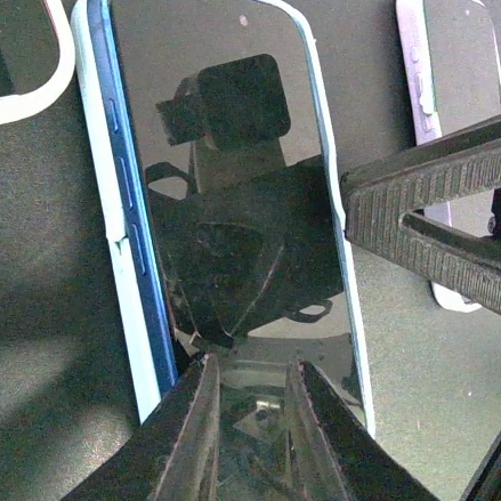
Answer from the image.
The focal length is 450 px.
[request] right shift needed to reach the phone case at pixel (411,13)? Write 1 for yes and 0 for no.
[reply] 1
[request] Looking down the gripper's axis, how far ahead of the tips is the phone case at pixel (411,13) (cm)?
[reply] The phone case at pixel (411,13): 14.1 cm.
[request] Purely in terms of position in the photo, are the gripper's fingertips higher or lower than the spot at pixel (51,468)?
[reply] In the photo, the gripper's fingertips appear higher than the spot at pixel (51,468).
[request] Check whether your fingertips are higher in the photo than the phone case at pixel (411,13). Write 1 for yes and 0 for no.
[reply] 0.
